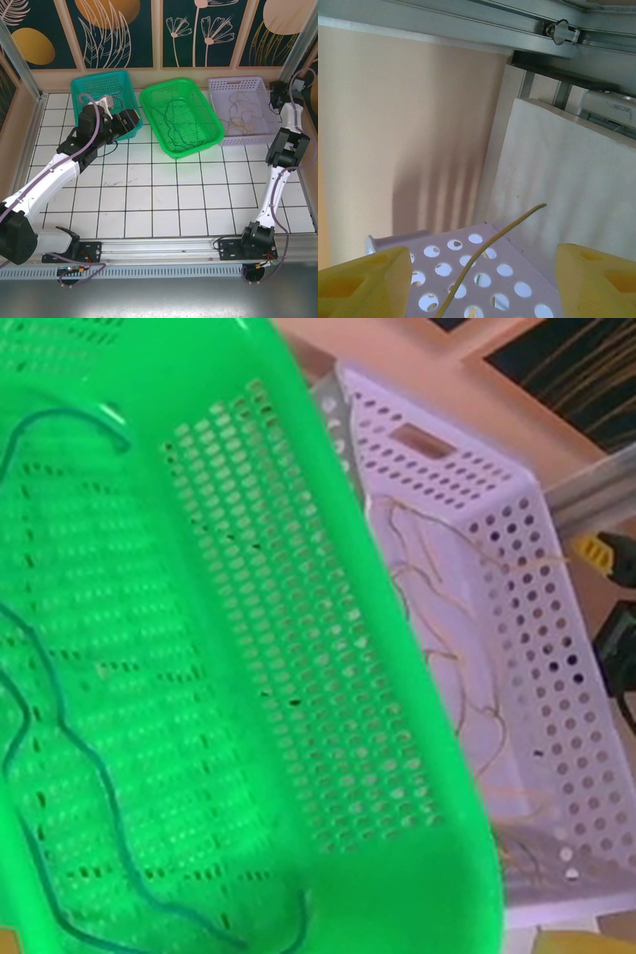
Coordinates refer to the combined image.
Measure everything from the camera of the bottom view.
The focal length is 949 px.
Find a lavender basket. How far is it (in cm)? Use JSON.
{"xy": [567, 699], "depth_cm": 69.4}
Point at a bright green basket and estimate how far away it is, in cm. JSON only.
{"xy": [293, 507], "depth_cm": 48.6}
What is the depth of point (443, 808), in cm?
45.9
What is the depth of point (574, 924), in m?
0.670
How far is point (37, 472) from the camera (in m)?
0.462
